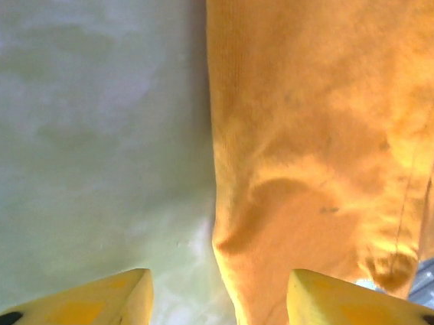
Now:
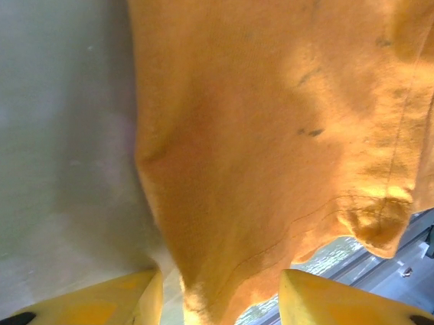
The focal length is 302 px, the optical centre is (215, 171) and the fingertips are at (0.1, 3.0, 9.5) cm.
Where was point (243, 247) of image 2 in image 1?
[282, 291]
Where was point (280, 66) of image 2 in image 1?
[305, 180]
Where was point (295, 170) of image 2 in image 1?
[320, 234]
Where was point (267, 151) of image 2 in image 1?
[298, 226]
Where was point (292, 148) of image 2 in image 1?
[317, 222]
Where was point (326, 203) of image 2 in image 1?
[347, 253]
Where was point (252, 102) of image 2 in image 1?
[286, 200]
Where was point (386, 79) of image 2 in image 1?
[391, 168]
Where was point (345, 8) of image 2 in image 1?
[351, 137]
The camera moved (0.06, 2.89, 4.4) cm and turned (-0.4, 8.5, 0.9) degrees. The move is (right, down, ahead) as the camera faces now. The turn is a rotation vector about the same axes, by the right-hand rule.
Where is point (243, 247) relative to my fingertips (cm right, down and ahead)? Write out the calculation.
Match in image 1: (282, 291)
Lens distortion: small
With the camera's turn undone = (282, 291) rotated by (0.4, -8.5, -0.9) degrees = (238, 285)
Parallax in y = 285 − 247 = 38 px
Pixels from centre = 285 − 171 = 114 px
Depth = (focal length × move down − pixels from centre × move ahead) ÷ parallax = (302 × 2.89 − 114 × 4.4) ÷ 38 = (872.78 − 501.6) ÷ 38 = 371.18 ÷ 38 = 9.8 cm
Right of the camera = (x − centre x) × depth ÷ focal length = (243 − 215) × 9.8 ÷ 302 = 0.9 cm
Down from the camera = (y − centre y) × depth ÷ focal length = (247 − 171) × 9.8 ÷ 302 = 2.5 cm
Offset = (right, down, depth) − fingertips = (0.9, 2.5, 9.8) − (0.1, 3.0, 9.5) = (0.8, -0.5, 0.3) cm
Between the fingers? yes
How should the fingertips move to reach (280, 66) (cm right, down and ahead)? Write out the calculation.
Match in image 1: (305, 180)
Lens distortion: small
With the camera's turn undone = (305, 180) rotated by (0.4, -8.5, -0.9) degrees = (258, 177)
Parallax in y = 177 − 66 = 111 px
Pixels from centre = 177 − 171 = 6 px
Depth = (focal length × move down − pixels from centre × move ahead) ÷ parallax = (302 × 2.89 − 6 × 4.4) ÷ 111 = (872.78 − 26.4) ÷ 111 = 846.38 ÷ 111 = 7.6 cm
Right of the camera = (x − centre x) × depth ÷ focal length = (280 − 215) × 7.6 ÷ 302 = 1.6 cm
Down from the camera = (y − centre y) × depth ÷ focal length = (66 − 171) × 7.6 ÷ 302 = -2.6 cm
Offset = (right, down, depth) − fingertips = (1.6, -2.6, 7.6) − (0.1, 3.0, 9.5) = (1.5, -5.6, -1.9) cm
Between the fingers? no
